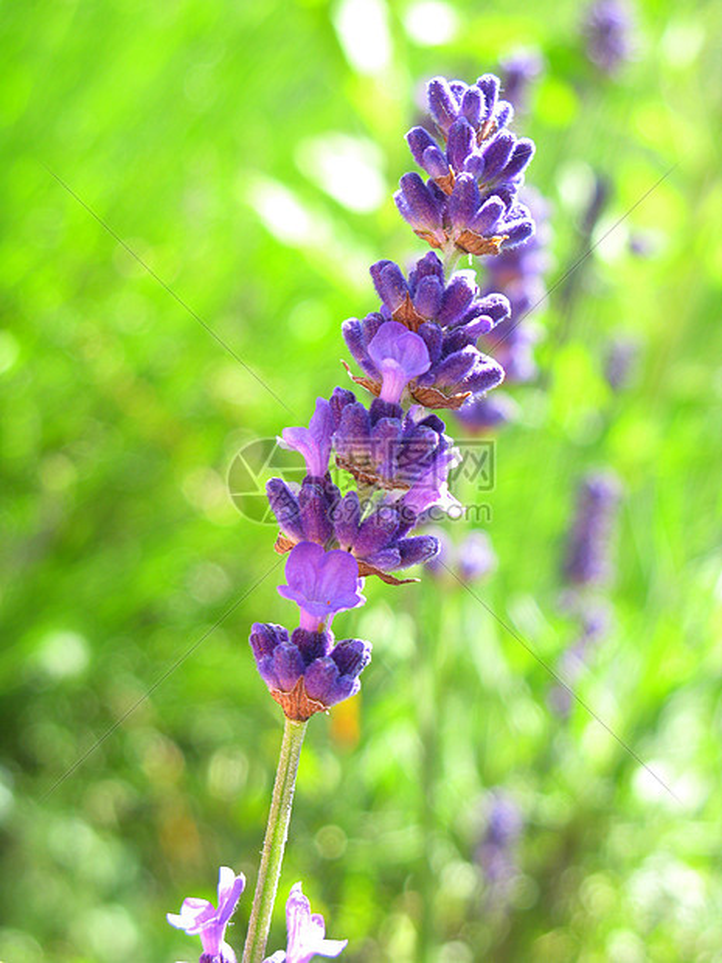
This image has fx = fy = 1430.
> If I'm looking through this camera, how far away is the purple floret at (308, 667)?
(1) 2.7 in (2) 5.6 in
2
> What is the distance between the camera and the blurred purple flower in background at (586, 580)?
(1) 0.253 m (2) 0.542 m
1
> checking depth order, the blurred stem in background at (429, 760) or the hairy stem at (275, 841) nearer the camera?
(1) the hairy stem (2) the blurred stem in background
1
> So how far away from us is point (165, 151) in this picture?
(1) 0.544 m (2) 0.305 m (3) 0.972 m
2
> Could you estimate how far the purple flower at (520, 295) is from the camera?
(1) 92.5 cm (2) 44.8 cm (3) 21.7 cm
3
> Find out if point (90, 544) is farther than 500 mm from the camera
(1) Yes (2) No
2
